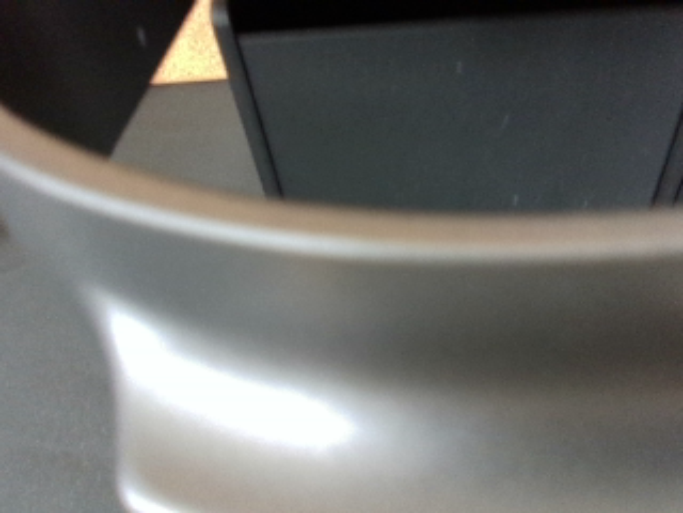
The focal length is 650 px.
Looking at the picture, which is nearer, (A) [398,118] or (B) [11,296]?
(A) [398,118]

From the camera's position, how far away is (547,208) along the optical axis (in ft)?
0.647

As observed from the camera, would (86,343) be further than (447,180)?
Yes

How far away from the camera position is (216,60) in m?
0.531

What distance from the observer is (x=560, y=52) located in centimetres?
15.5

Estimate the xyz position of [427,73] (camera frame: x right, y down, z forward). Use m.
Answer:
(0.019, -0.045, 0.162)

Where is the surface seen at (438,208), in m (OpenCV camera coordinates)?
(0.026, -0.014, 0.201)

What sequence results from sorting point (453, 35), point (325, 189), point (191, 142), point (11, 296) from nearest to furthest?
point (453, 35) < point (325, 189) < point (11, 296) < point (191, 142)

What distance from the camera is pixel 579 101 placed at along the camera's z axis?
6.52 inches

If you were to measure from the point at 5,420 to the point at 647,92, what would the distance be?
1.152ft

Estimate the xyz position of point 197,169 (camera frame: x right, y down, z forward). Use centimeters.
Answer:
(-11.4, -6.2, 47.8)

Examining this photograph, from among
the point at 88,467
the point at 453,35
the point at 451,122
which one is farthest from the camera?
the point at 88,467

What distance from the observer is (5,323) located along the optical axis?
0.406 meters

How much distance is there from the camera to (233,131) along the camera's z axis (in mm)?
504

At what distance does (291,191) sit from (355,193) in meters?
0.020

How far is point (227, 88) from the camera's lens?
0.542m

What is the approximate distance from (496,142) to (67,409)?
0.286m

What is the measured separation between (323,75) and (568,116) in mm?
64

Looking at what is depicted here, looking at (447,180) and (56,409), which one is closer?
(447,180)

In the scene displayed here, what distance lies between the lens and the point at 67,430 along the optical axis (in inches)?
13.67

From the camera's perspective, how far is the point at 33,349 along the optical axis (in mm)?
387
